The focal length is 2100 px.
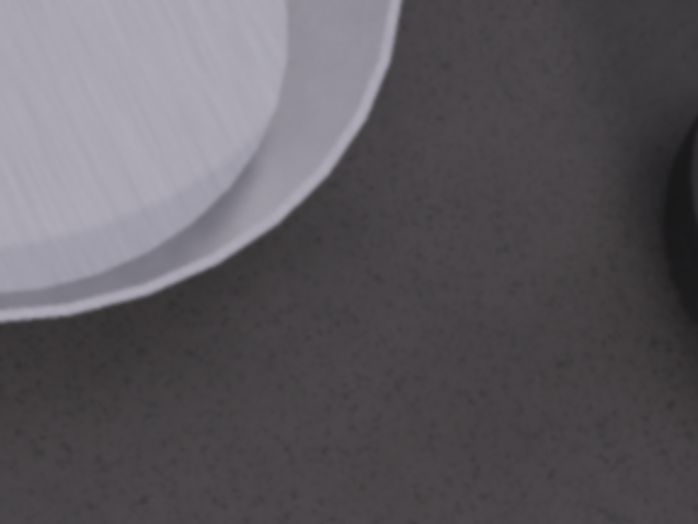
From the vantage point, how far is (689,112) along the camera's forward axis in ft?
2.168

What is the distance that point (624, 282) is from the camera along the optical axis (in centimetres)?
63.0

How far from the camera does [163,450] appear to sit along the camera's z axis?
581mm

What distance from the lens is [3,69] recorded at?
0.620m

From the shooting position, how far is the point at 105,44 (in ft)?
2.066

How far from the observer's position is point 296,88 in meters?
0.626

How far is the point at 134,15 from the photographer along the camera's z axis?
0.636 m

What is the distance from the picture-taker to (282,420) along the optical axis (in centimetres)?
59.1

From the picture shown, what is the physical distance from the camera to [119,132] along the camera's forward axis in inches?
24.32
